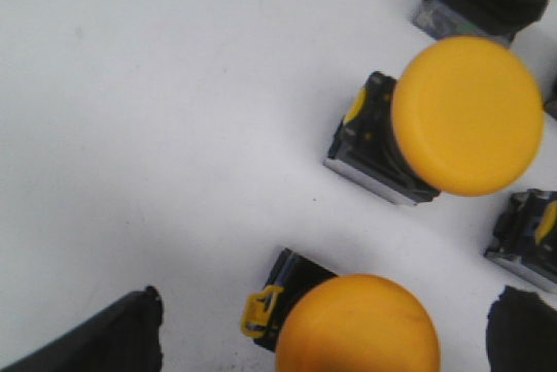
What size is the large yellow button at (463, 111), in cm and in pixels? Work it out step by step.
True size ~ 3.8 cm
Edge pixels: (412, 61), (523, 171)
Size in the image = sqrt((523 - 412)**2 + (171 - 61)**2) = 156 px
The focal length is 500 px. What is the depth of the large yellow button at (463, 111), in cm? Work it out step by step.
Distance = focal length * true size / size in the image = 500 * 3.8 / 156 = 12.2 cm
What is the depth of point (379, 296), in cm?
11.4
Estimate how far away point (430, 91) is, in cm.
11.8
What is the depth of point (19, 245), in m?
0.16
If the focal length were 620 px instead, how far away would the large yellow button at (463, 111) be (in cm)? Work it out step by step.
Distance = focal length * true size / size in the image = 620 * 3.8 / 156 = 15.1 cm
